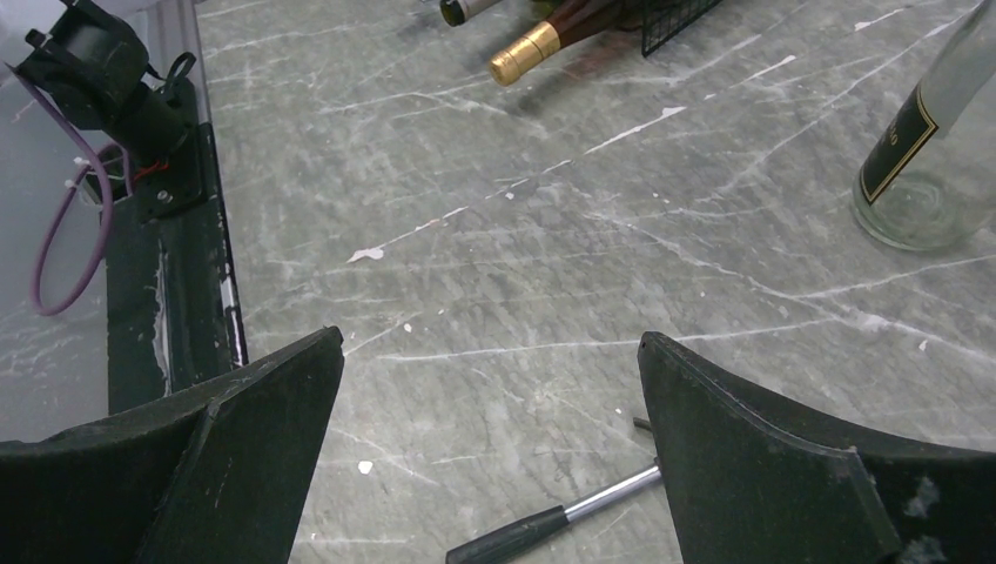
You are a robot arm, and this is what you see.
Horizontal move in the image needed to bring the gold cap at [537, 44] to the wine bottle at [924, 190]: right.
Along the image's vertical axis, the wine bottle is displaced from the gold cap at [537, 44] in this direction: down.
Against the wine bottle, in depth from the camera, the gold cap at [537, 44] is farther.
